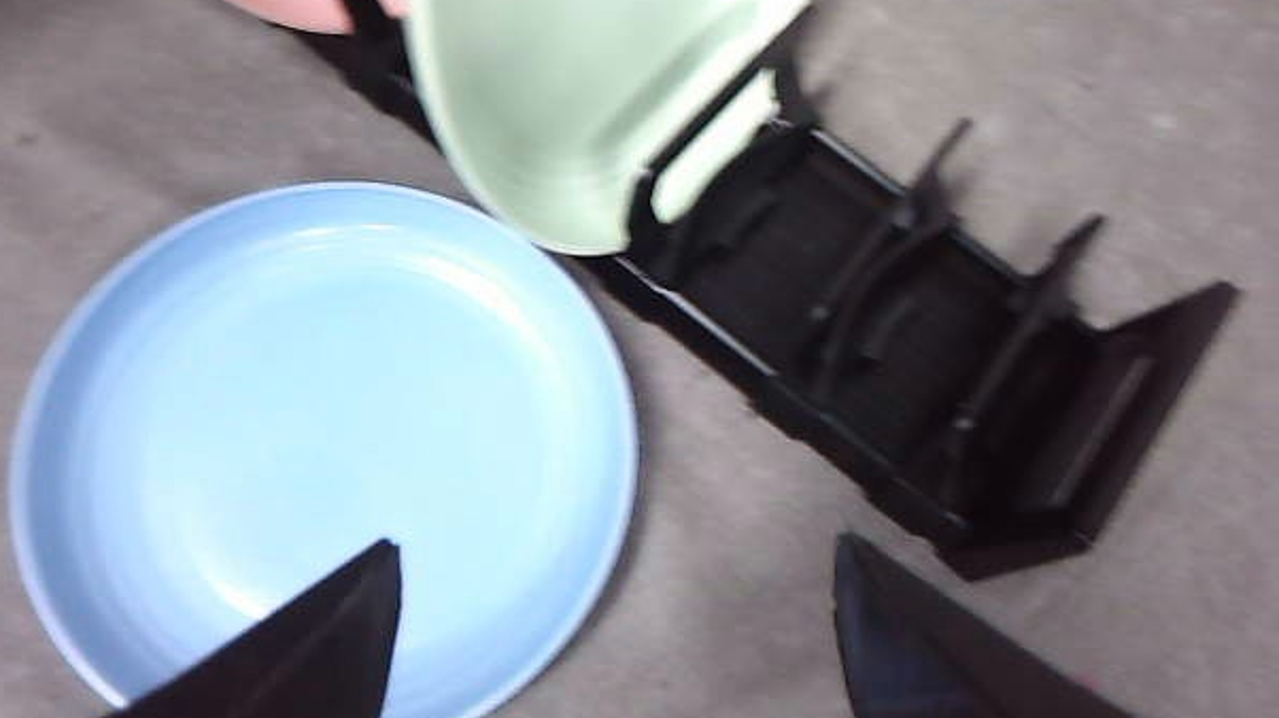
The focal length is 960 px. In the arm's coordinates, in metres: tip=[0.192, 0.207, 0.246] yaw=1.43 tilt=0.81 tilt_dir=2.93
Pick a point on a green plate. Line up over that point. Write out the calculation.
Green plate: at (600, 11)
Where the gripper would land: (563, 705)
Gap right in the image ≈ 0.003 m
Gap up in the image ≈ 0.234 m
Image right, in the arm's axes = (cos(yaw), sin(yaw)) = (cos(1.43), sin(1.43)) = (0.140, 0.990)
Image up, in the arm's axes = (-sin(yaw), cos(yaw)) = (-0.990, 0.140)
Move = gap right * image right + gap up * image up = 0.003 * (0.140, 0.990) + 0.234 * (-0.990, 0.140) = (-0.231, 0.036) m
New position = tip + move = (0.192, 0.207) + (-0.231, 0.036) = (-0.039, 0.243) m
Distance to move = sqrt((-0.231)^2 + 0.036^2) = 0.234 m
Lined up already (within 0.02 m)? 0.234 >= 0.02, so no
